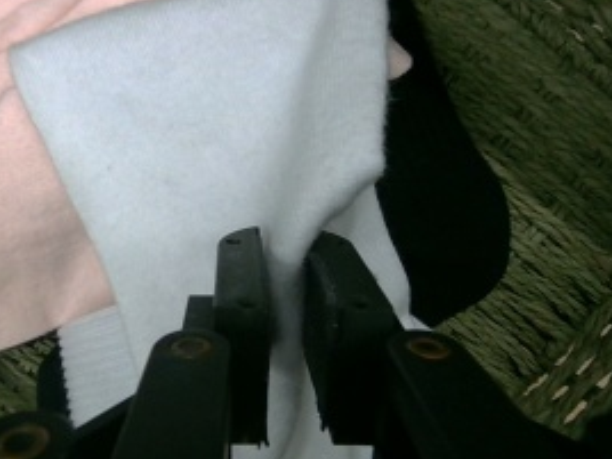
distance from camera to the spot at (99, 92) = 10.8 cm.
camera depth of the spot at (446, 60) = 17.0 cm.
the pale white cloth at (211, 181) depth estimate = 11.3 cm.
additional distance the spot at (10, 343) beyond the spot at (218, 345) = 7.6 cm.
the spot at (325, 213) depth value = 10.5 cm.
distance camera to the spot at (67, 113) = 10.8 cm.
